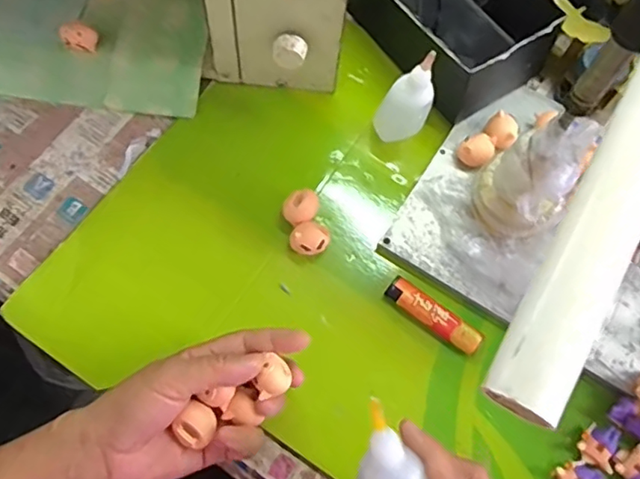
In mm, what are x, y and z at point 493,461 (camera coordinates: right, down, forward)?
(123, 157, 405)

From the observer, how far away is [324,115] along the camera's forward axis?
20.61 inches

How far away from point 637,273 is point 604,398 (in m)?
0.103

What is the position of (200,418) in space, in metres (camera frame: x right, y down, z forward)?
(-0.075, 0.111, 0.352)

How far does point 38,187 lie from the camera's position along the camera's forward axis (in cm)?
46.3

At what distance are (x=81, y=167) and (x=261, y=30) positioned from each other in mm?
188

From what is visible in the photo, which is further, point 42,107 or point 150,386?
point 42,107

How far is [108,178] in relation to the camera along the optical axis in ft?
1.540

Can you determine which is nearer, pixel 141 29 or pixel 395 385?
pixel 395 385

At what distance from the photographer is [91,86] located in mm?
491

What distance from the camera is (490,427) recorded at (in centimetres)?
41.3

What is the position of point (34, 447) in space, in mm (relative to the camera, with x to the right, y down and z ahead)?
(-171, 125, 339)

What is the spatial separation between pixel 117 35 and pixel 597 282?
468 millimetres

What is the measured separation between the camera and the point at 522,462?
0.406m

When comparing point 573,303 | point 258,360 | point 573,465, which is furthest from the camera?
point 573,465

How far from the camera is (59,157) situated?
473 mm

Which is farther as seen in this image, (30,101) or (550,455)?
(30,101)

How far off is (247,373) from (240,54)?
0.841 ft

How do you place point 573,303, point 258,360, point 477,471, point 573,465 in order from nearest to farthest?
point 573,303
point 477,471
point 258,360
point 573,465

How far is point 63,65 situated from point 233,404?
33.4cm

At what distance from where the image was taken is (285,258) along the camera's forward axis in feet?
1.473

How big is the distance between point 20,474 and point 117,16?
14.91 inches

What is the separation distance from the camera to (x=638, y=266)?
1.499 feet
